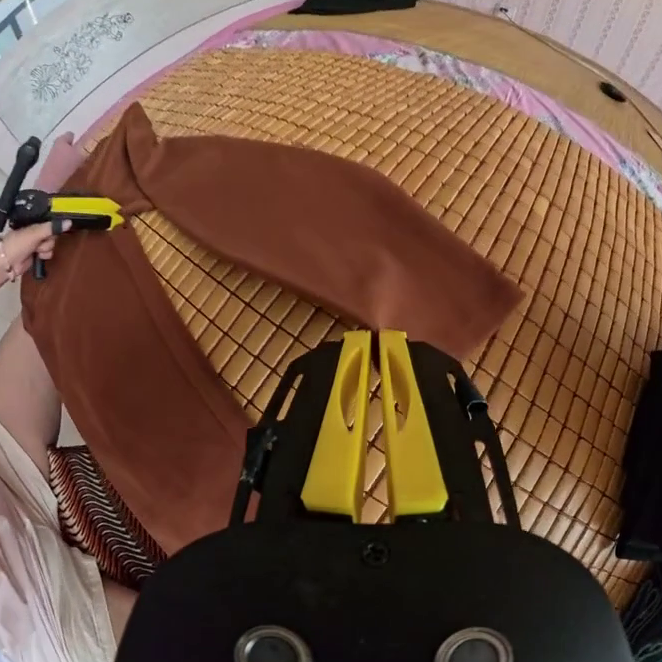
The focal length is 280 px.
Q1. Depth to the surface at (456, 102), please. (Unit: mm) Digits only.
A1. 370

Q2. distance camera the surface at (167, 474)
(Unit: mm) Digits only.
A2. 253

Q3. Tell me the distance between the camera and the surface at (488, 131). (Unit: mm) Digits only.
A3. 336

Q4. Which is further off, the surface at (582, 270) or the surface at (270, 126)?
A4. surface at (270, 126)

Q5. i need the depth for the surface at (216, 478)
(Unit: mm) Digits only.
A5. 246

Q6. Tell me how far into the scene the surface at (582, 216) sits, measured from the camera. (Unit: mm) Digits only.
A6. 270

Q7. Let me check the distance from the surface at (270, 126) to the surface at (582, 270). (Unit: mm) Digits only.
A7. 514

